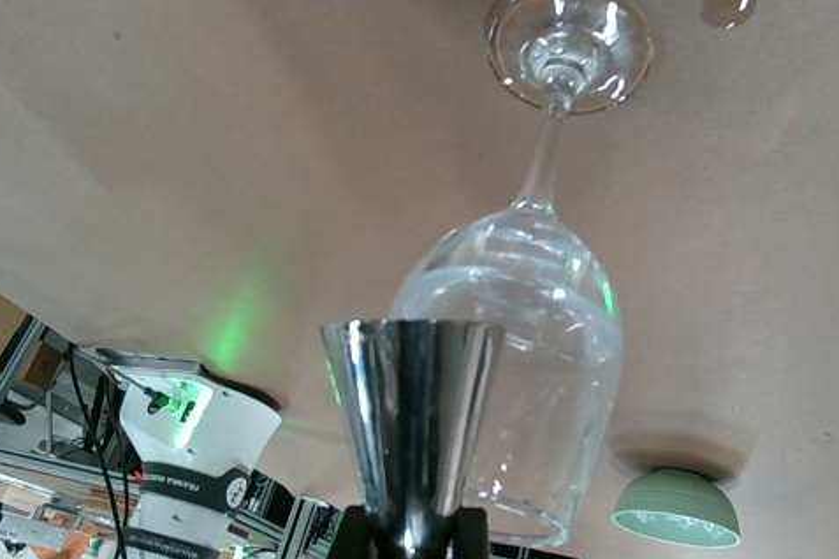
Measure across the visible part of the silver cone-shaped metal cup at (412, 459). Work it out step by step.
True size ≈ 4.8 cm
Opposite edges: (412, 322), (412, 558)
Size in the image = 558 − 322 = 236 px
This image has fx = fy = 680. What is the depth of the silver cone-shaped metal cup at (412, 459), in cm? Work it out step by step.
Distance from the camera = focal length × true size / size in the image = 680 × 4.8 / 236 = 13.8 cm
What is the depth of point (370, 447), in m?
0.138
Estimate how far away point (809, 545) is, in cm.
86.9
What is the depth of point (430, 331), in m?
0.132
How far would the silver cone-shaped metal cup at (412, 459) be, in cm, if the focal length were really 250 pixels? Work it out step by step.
Distance from the camera = focal length × true size / size in the image = 250 × 4.8 / 236 = 5.1 cm
